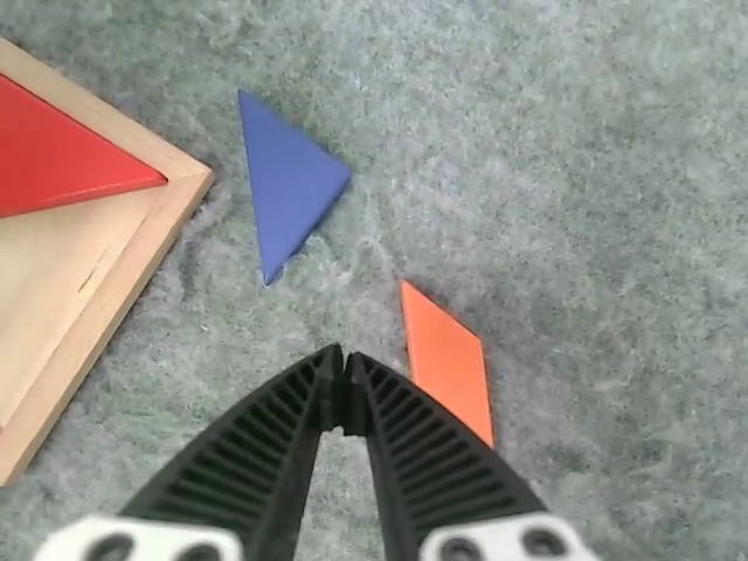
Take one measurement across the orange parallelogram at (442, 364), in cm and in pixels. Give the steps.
Real size ≈ 2.6 cm
Opposite edges: (411, 369), (484, 359)
Size in pixels = sqrt((484 - 411)^2 + (369 - 359)^2) = 74 px
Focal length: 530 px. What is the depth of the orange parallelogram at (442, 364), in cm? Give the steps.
Distance from the camera = focal length * real size / size in pixels = 530 * 2.6 / 74 = 18.6 cm
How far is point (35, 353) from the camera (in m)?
0.17
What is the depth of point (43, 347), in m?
0.17
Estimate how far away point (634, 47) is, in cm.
20.5
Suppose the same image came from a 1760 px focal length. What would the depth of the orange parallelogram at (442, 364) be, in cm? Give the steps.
Distance from the camera = focal length * real size / size in pixels = 1760 * 2.6 / 74 = 61.8 cm
